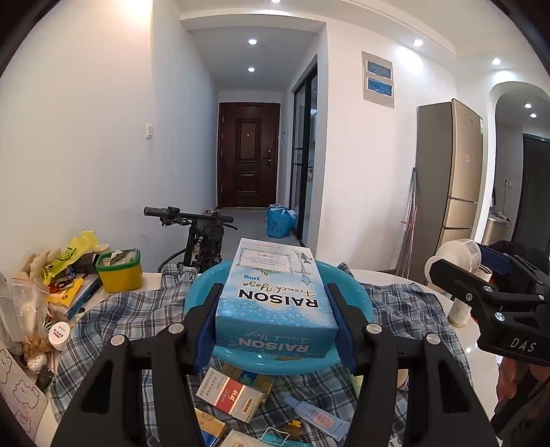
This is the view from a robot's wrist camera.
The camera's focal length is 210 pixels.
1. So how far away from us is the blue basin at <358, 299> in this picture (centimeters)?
About 37.7 cm.
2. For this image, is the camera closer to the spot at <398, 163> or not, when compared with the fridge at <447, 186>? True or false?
False
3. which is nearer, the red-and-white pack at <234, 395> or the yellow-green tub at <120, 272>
The nearer one is the red-and-white pack.
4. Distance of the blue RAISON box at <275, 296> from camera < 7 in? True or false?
True
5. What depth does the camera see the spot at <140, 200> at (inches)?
It's 43.7 in away.
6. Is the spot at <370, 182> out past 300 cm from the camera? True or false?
False
